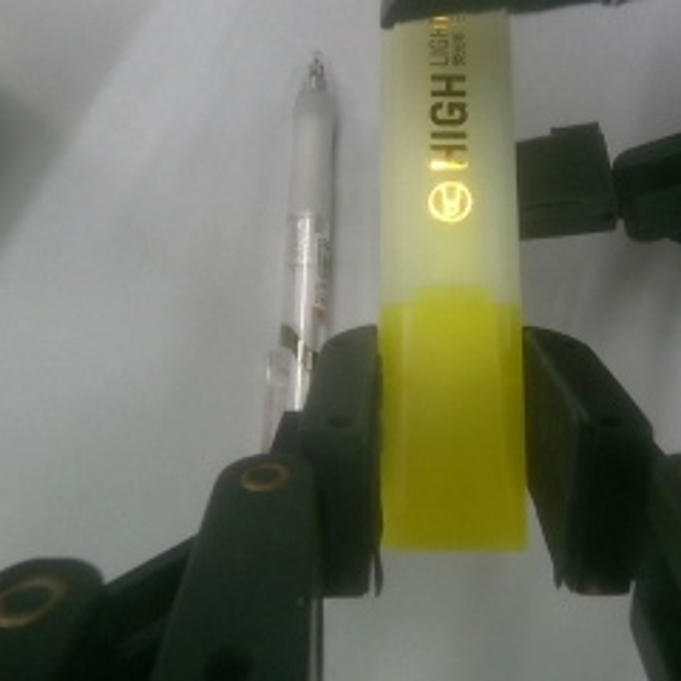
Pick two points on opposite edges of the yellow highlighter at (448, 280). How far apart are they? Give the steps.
Actual span ≈ 1.9 cm
Edges: (383, 281), (516, 279)
Apparent span = sqrt((516 - 383)^2 + (281 - 279)^2) = 133 px
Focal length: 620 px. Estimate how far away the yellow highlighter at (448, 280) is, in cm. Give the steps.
Depth = focal length * actual span / apparent span = 620 * 1.9 / 133 = 8.9 cm
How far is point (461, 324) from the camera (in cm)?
8.5
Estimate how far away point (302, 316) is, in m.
0.157
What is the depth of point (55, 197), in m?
0.163
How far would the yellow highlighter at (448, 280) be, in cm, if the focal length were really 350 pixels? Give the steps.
Depth = focal length * actual span / apparent span = 350 * 1.9 / 133 = 5.0 cm
